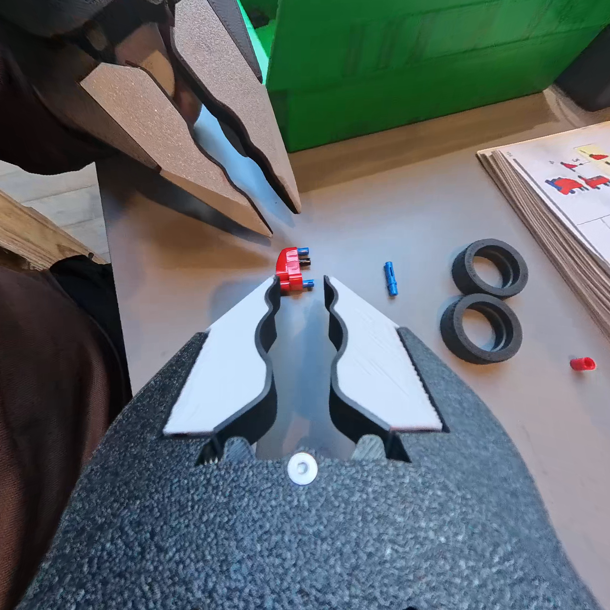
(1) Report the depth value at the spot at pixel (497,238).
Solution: 19.1 cm.
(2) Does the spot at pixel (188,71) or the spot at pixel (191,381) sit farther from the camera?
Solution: The spot at pixel (188,71).
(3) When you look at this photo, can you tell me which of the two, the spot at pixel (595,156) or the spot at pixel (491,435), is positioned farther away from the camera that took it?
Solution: The spot at pixel (595,156).
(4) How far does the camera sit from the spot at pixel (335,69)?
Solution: 15.7 cm.
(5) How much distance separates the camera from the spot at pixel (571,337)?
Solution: 16.7 cm.
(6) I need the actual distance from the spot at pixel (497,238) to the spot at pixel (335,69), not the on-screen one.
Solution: 16.0 cm.
